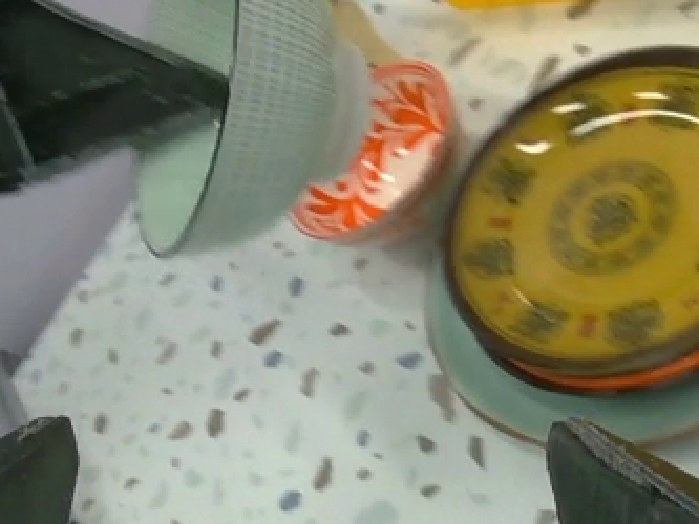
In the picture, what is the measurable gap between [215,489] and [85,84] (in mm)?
284

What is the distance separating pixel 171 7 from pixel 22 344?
1.813 ft

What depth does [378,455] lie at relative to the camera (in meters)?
0.428

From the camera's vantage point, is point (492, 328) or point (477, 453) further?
point (477, 453)

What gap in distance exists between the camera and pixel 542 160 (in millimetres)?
392

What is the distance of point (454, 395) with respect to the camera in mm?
417

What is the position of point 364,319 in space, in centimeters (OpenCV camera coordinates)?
(0.8, 3.4, 48.5)

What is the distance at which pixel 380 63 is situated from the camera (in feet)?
1.762

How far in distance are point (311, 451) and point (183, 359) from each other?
16.1 centimetres

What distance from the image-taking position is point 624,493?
0.113 m

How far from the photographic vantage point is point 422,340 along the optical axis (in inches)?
17.60

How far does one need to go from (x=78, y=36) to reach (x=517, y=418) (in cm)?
23.5

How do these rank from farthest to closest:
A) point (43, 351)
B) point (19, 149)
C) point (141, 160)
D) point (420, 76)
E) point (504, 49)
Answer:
point (43, 351), point (504, 49), point (420, 76), point (141, 160), point (19, 149)

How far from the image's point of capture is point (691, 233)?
0.331 meters

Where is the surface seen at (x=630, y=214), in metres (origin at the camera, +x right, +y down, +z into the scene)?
(0.117, -0.019, 0.351)

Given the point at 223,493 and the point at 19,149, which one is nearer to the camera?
the point at 19,149

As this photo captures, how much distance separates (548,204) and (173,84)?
0.174 metres

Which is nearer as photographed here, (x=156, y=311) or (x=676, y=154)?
(x=676, y=154)

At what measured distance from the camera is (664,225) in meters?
0.339

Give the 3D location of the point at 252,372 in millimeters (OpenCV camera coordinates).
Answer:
(-62, 71, 527)

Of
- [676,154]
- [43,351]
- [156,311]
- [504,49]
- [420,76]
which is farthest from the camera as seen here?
[43,351]

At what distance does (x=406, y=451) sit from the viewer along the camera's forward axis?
41.9 centimetres

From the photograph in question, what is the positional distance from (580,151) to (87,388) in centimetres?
44.1
